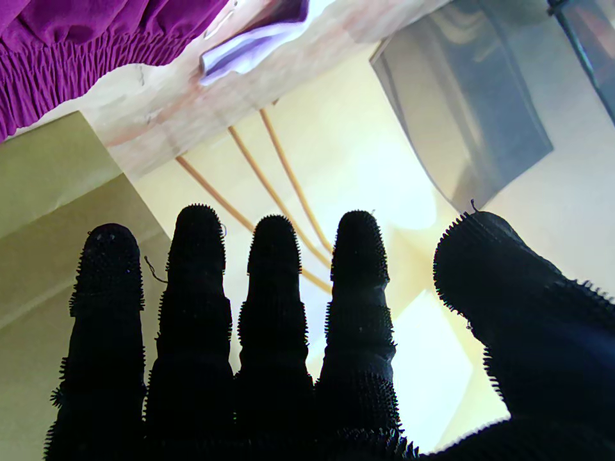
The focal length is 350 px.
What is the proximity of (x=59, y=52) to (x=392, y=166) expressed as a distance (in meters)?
0.59

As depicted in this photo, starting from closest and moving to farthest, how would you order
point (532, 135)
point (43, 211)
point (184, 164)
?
point (43, 211), point (184, 164), point (532, 135)

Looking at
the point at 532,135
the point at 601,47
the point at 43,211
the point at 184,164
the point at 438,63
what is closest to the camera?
the point at 43,211

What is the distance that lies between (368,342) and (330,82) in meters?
0.61

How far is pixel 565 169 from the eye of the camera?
0.88m

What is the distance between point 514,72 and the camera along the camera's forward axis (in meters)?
0.82

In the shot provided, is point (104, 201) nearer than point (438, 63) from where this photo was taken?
Yes

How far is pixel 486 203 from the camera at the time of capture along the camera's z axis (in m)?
0.79

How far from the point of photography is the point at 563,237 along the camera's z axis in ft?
2.81

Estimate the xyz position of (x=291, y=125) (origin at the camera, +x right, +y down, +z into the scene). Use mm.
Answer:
(-29, -180, 602)

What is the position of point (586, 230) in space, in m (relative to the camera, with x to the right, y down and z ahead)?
(0.651, 0.000, 0.889)

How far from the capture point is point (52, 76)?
17.8 cm

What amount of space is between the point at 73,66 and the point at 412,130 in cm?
63.3

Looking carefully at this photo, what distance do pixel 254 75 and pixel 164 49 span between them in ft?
0.70

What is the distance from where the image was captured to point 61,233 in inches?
8.73

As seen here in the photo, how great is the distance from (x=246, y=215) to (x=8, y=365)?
389mm

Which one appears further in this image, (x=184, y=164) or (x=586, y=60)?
(x=586, y=60)

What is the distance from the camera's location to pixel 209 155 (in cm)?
54.0

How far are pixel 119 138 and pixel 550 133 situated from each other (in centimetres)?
93.1

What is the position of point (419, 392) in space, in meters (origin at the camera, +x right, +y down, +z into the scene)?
(0.174, 0.255, 0.570)

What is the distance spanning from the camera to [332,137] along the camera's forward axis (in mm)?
632

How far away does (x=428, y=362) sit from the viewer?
59.9 cm

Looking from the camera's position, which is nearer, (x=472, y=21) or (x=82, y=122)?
(x=82, y=122)
